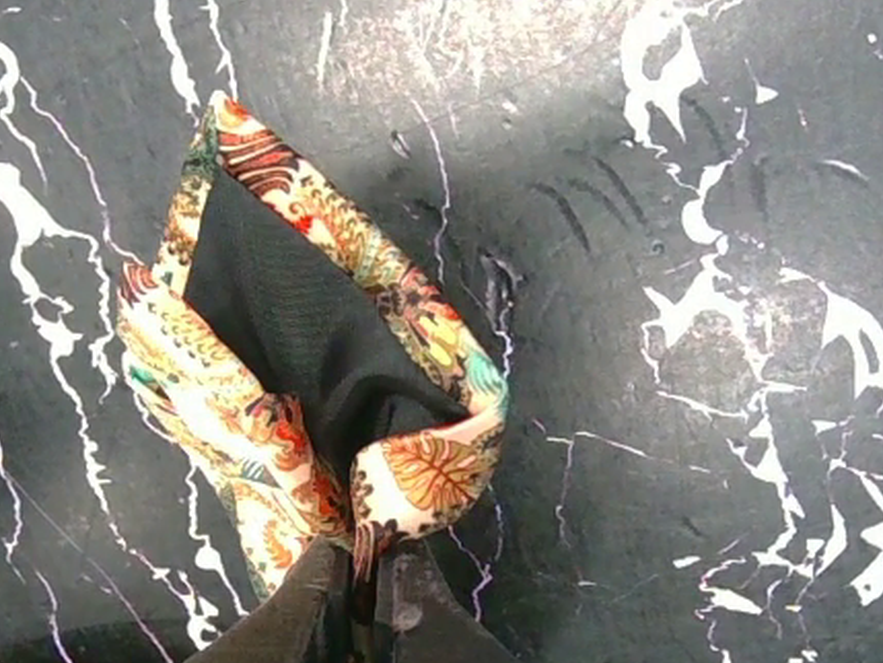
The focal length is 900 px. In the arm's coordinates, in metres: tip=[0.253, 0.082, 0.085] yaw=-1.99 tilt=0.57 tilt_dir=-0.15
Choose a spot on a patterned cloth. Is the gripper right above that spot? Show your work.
Patterned cloth: pixel (408, 491)
Spot straight below the gripper: (427, 418)
Offset right in the image ≈ 0.009 m, after correcting for the viewing angle (in raw pixels, the point is left of the landing spot)
Offset up in the image ≈ 0.016 m, after correcting for the viewing angle (in raw pixels, the point is below the landing spot)
Image right, in the arm's axes = (cos(yaw), sin(yaw)) = (cos(-1.99), sin(-1.99)) = (-0.407, -0.913)
Image up, in the arm's axes = (-sin(yaw), cos(yaw)) = (0.913, -0.407)
Move = offset right · image right + offset up · image up = 0.009 · (-0.407, -0.913) + 0.016 · (0.913, -0.407) = (0.011, -0.015) m
Target = tip + move = (0.253, 0.082) + (0.011, -0.015) = (0.264, 0.067) m
Length of the move = √(0.011² + (-0.015)²) = 0.019 m
Lined up (within 0.02 m)? 0.019 < 0.02, so yes
